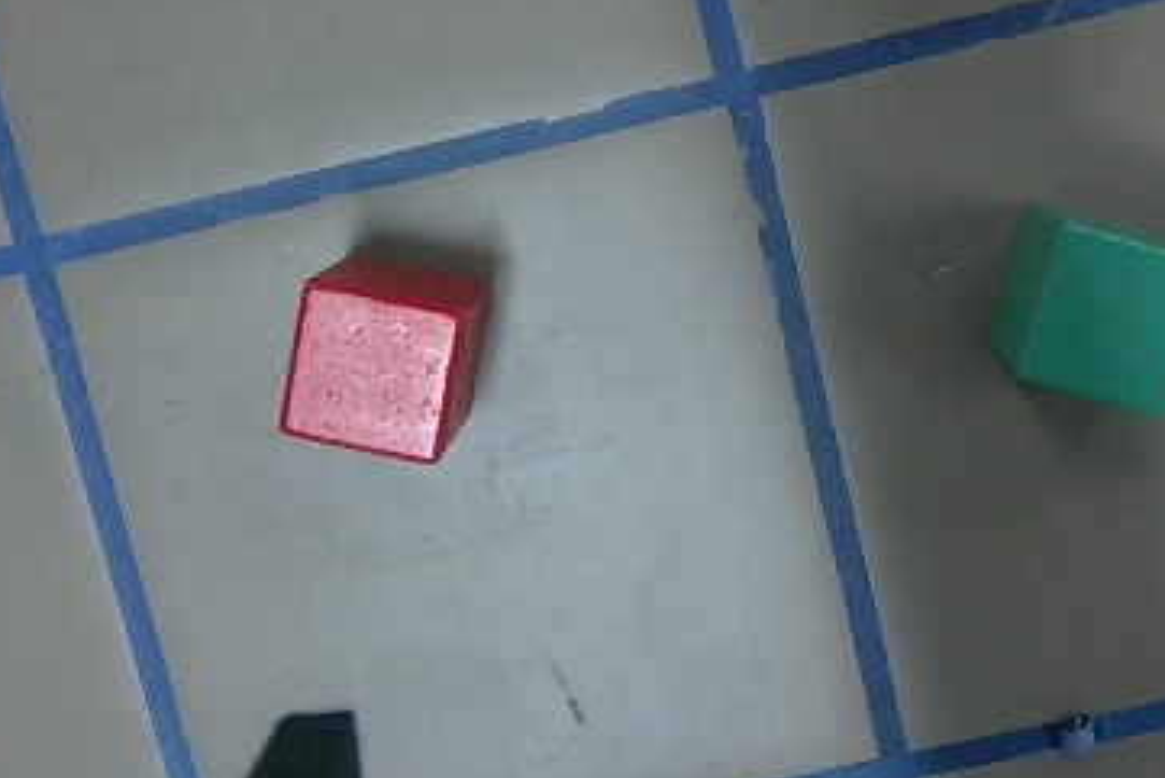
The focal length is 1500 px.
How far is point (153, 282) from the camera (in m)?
0.490
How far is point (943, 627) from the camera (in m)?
0.497
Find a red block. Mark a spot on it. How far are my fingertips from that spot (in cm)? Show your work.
Where the fingertips would meet: pixel (805, 736), depth ≈ 16.0 cm
Red block: pixel (385, 363), depth ≈ 44.4 cm
Ahead = object depth - fingertip depth = 44.4 - 16.0 = 28.4 cm
Right of the fingertips ≈ -10.3 cm
Down from the fingertips ≈ -0.9 cm
Distance = √(ahead² + right² + down²) = √(28.4² + (-10.3)² + (-0.9)²) = 30.2 cm
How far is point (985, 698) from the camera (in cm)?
50.0
